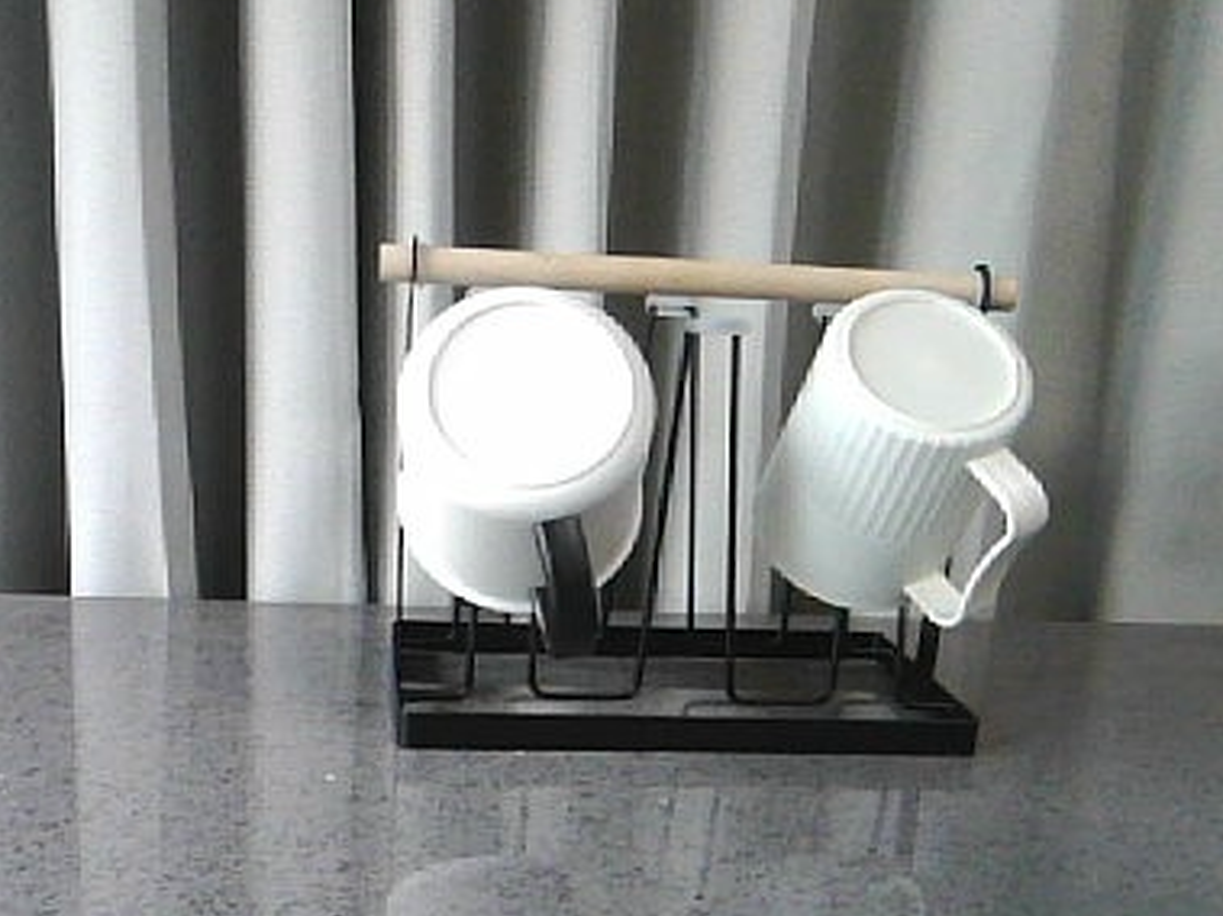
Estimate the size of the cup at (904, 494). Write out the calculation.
Actual size ≈ 11.9 cm
Endpoints: (852, 612), (984, 318)
Size in pixels = √((984 - 852)² + (612 - 318)²) = 322 px
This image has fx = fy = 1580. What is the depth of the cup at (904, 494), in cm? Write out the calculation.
Distance from the camera = focal length × actual size / size in pixels = 1580 × 11.9 / 322 = 58.4 cm
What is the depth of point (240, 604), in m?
0.761
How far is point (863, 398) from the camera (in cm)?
54.8
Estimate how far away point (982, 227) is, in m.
0.755
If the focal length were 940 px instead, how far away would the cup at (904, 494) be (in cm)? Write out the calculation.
Distance from the camera = focal length × actual size / size in pixels = 940 × 11.9 / 322 = 34.7 cm
